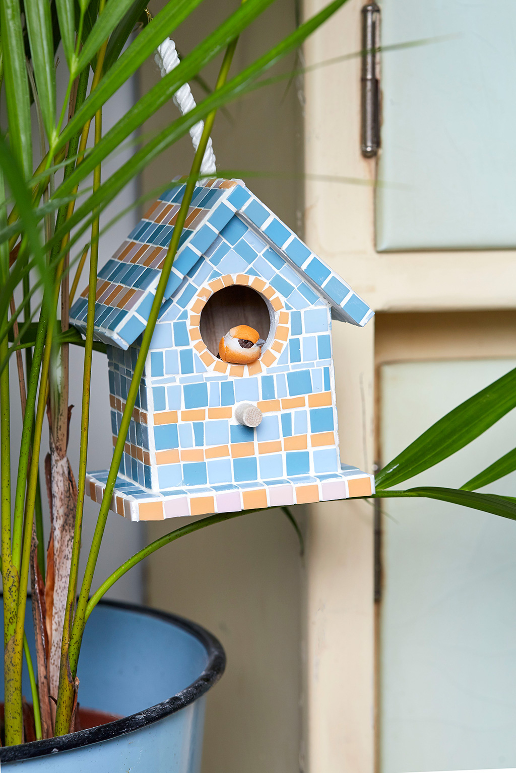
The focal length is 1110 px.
Operator: Verify: width of the orange tile ring around hole at (267, 296) > 2 centimetres?
[1] No
[2] Yes
Robot: 2
Operator: Verify: width of the twisted rope hanger at (186, 103) > 2 centimetres?
[1] Yes
[2] No
Robot: 2
Operator: Length of the birdhouse base platform at (228, 493) (longest side)?
[1] 14.9 centimetres
[2] 10.3 centimetres
Robot: 1
Operator: I'm about to grab the mosaic birdhouse at (223, 363). How wide is it?
[1] 7.0 centimetres
[2] 14.3 centimetres
Robot: 2
Operator: What is the depth value of the birdhouse roof at (193, 251)?
[1] 126.8 centimetres
[2] 59.4 centimetres
Robot: 2
